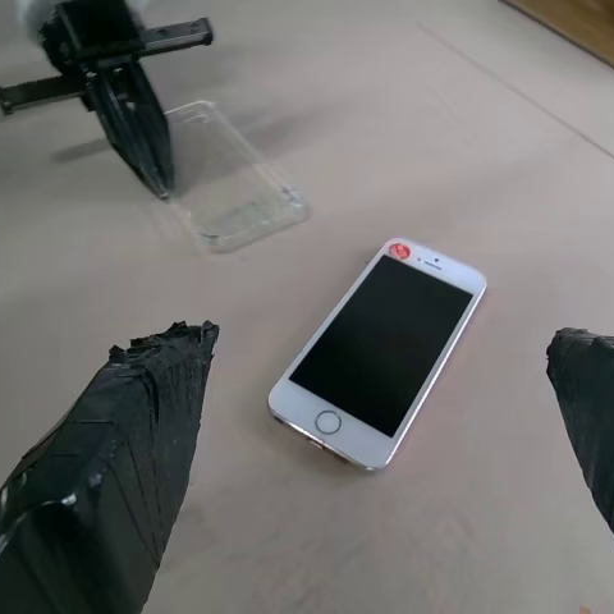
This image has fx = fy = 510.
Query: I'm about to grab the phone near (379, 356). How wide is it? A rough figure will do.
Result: roughly 0.06 meters
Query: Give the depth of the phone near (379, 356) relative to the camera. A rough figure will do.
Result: Estimated at 0.22 meters.
